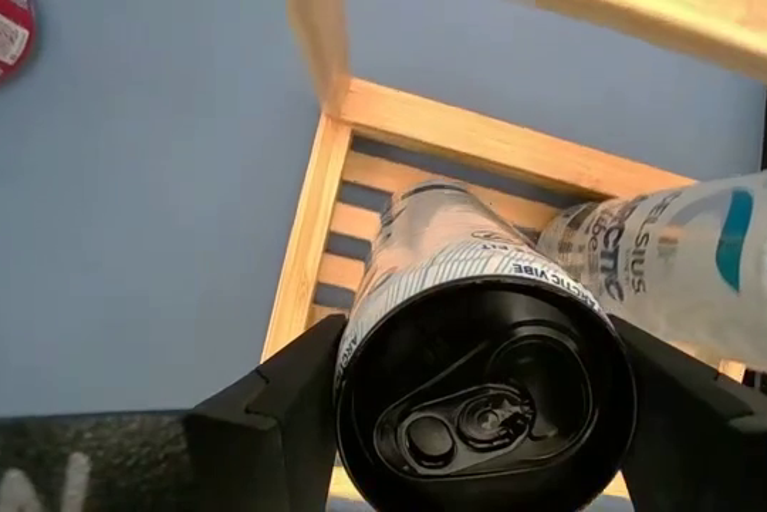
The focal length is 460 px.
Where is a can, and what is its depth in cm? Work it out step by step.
Pixel: (486, 396)
Edges: (340, 346), (622, 346)
Apparent size = 622 - 340 = 282 px
Physical size ≈ 4.9 cm
Distance = focal length * physical size / apparent size = 460 * 4.9 / 282 = 8.0 cm
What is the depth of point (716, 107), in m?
0.265
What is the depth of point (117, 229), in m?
0.223
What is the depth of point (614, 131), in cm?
25.7
